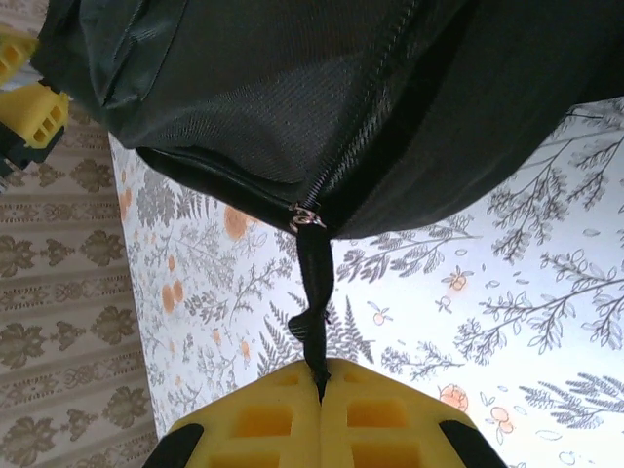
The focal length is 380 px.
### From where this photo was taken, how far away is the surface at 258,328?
Close to 36.4 cm.

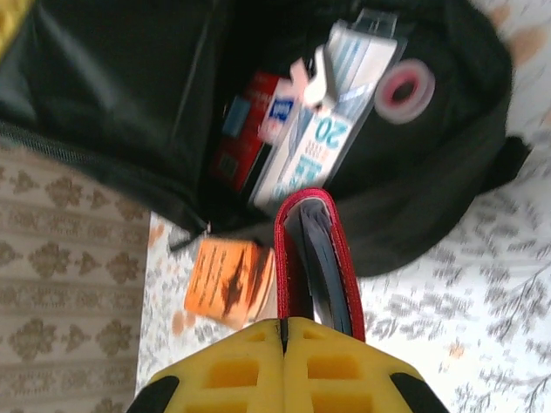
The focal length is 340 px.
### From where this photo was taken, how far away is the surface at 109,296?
Close to 69.6 cm.

